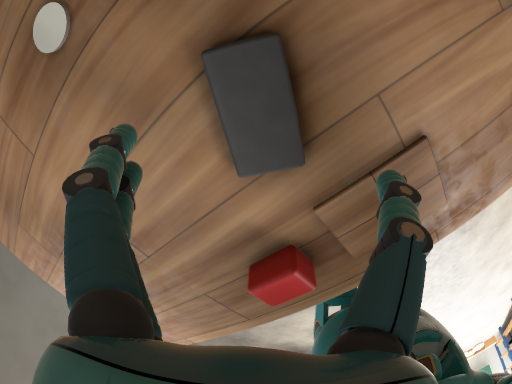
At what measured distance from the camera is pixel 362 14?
0.17 meters

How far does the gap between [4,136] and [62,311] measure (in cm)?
212.2

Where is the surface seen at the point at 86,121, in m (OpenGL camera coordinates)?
(-0.196, 0.082, -0.233)

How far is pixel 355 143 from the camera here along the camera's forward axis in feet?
0.79

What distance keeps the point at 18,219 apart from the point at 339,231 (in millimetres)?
588

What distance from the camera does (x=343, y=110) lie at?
0.22 m

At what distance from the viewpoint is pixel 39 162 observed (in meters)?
0.26

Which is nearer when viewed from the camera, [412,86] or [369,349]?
[369,349]

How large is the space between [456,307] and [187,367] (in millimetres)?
3387

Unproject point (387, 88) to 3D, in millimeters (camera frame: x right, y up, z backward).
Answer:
(129, 102, -206)

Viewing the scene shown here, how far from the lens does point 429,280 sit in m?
1.66

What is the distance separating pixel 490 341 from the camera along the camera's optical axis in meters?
3.31

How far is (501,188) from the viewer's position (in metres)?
0.26

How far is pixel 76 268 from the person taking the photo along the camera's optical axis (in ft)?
0.14

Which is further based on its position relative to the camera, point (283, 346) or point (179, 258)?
point (283, 346)

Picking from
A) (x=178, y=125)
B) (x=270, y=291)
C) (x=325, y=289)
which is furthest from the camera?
(x=325, y=289)

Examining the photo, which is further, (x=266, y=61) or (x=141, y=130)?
(x=141, y=130)

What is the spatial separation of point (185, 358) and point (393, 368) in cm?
3.6

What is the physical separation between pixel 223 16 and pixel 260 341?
2.68m

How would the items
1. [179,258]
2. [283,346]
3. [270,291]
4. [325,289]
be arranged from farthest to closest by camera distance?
1. [283,346]
2. [325,289]
3. [179,258]
4. [270,291]

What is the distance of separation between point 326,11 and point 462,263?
232.8cm

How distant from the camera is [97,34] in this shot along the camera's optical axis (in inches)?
7.06

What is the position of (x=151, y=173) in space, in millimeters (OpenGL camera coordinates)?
(-121, 21, -271)
